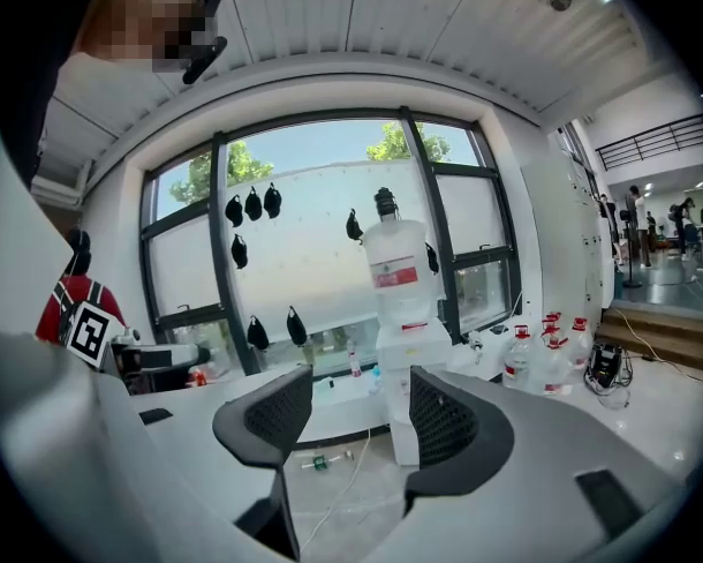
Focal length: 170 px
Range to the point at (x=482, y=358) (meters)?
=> 1.054 m
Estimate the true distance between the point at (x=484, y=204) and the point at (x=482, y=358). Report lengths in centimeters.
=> 137.3 cm
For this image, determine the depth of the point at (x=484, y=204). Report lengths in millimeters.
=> 1340 mm
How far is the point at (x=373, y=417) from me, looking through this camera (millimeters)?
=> 978 mm
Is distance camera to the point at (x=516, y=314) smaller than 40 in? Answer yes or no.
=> no
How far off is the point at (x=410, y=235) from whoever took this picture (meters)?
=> 0.636 m
